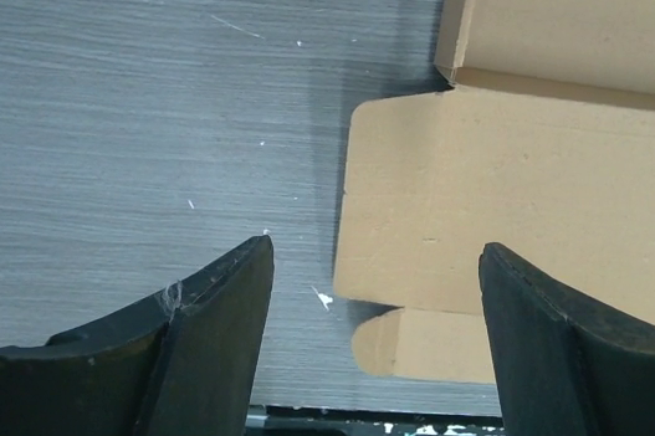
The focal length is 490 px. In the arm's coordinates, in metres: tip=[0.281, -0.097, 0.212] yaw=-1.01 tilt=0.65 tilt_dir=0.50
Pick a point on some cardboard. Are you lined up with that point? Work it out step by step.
Cardboard: at (630, 183)
Going straight down, the gripper lands at: (362, 160)
Gap right in the image ≈ 0.173 m
Gap up in the image ≈ -0.016 m
Image right, in the arm's axes = (cos(yaw), sin(yaw)) = (cos(-1.01), sin(-1.01)) = (0.532, -0.847)
Image up, in the arm's axes = (-sin(yaw), cos(yaw)) = (0.847, 0.532)
Move = gap right × image right + gap up × image up = 0.173 × (0.532, -0.847) + (-0.016) × (0.847, 0.532) = (0.078, -0.155) m
Goal = tip + move = (0.281, -0.097) + (0.078, -0.155) = (0.359, -0.252) m
Distance to move = √(0.078² + (-0.155)²) = 0.174 m
Lined up (within 0.02 m)? 0.174 ≥ 0.02, so no
